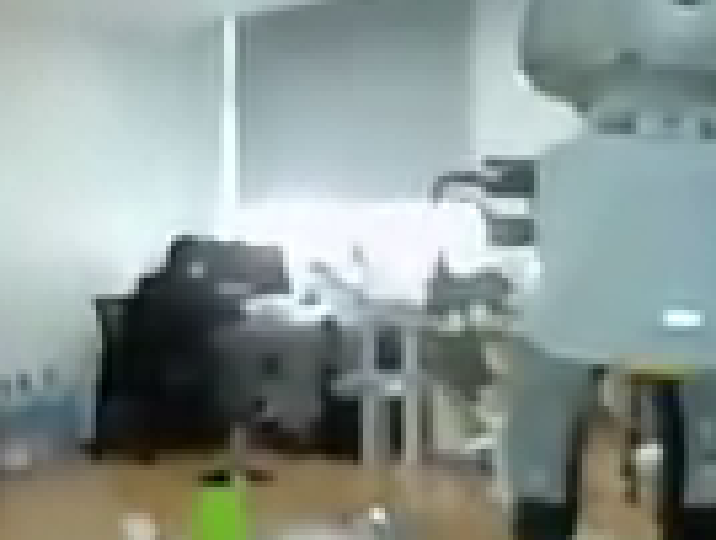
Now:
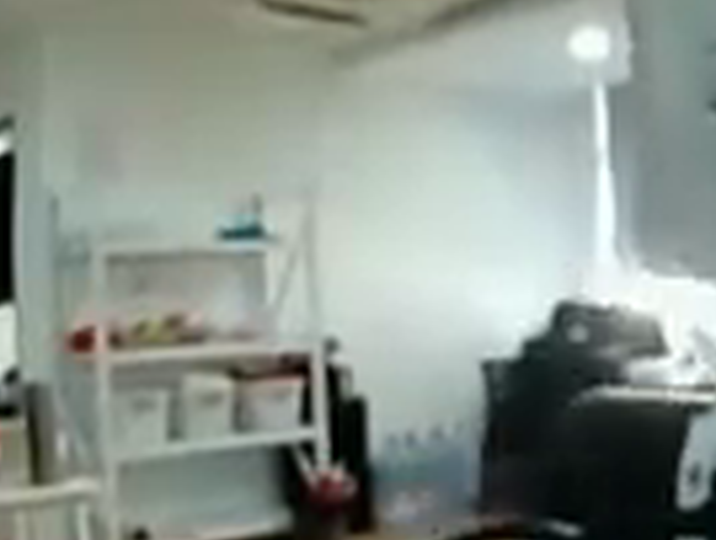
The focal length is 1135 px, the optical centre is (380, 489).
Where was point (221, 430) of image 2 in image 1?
out of view
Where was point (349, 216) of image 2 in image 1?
out of view
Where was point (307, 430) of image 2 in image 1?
out of view
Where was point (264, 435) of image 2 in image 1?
out of view
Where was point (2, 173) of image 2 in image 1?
out of view
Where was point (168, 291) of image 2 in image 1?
out of view
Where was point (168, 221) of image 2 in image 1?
out of view
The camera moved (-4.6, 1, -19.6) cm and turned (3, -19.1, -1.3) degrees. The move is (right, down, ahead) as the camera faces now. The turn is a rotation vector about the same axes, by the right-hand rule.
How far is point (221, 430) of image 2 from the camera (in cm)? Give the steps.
Same point in image 1: out of view, so can't triangulate
Depth by eye ≈ 516.4 cm
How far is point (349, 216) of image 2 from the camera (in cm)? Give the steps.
Same point in image 1: out of view, so can't triangulate
Depth by eye ≈ 557.4 cm
